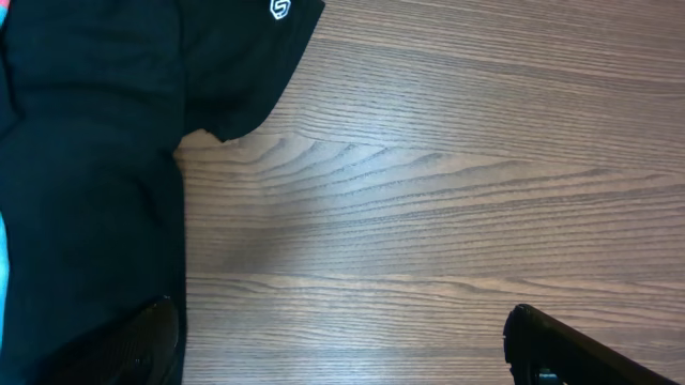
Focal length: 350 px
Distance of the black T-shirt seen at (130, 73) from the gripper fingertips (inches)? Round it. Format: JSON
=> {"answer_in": 10}
